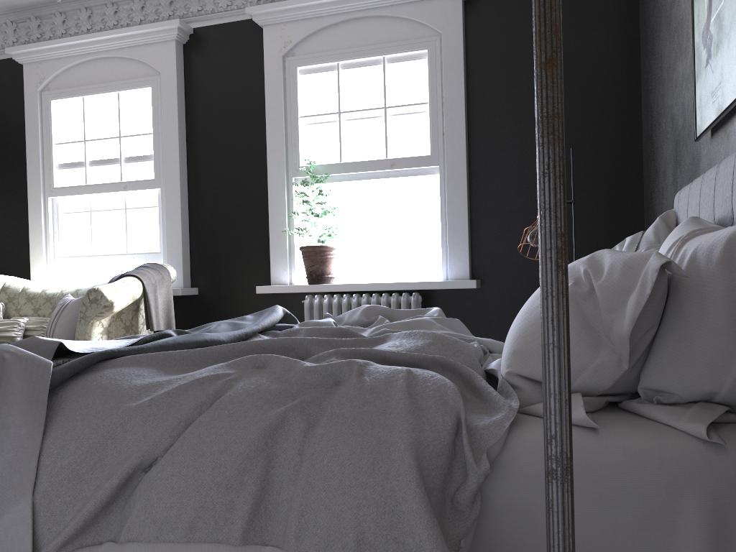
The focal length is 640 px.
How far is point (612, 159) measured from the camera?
5171 mm

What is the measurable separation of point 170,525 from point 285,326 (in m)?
1.62

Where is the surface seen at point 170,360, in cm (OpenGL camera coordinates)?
(-63, -23, -205)

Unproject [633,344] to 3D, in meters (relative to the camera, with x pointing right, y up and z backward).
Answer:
(0.64, -0.14, -1.54)

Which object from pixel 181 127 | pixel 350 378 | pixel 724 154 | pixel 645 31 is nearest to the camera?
pixel 350 378

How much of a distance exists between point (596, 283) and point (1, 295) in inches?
240

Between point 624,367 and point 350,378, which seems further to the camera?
point 350,378

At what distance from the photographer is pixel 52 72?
21.6 feet

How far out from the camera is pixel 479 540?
4.73ft

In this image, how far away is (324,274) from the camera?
562 cm

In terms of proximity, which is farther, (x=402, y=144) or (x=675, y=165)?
(x=402, y=144)

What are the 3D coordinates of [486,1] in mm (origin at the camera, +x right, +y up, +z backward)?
(1009, 2455, -5438)

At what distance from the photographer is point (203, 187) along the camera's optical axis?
6.26m

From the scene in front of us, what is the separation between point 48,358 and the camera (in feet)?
6.57

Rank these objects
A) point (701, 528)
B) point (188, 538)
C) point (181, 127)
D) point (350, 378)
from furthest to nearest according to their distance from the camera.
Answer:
1. point (181, 127)
2. point (350, 378)
3. point (188, 538)
4. point (701, 528)

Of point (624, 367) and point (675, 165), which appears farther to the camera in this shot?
point (675, 165)

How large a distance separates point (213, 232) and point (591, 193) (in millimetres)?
3504

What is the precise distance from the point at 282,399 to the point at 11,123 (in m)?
6.74

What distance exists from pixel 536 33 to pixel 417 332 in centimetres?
148

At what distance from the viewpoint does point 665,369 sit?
1.52 metres

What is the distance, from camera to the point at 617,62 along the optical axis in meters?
5.15

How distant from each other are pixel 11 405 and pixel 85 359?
0.25m

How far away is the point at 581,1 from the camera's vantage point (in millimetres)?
5217
